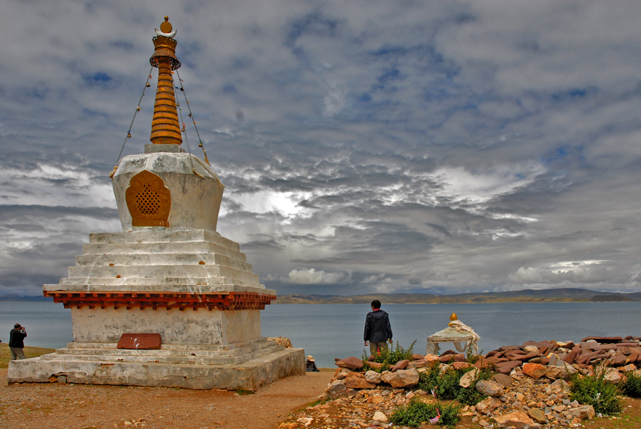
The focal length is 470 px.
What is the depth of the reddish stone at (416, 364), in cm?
874.2
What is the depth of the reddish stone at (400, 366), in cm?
871.1
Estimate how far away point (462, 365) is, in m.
8.258
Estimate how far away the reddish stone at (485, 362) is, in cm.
841.4
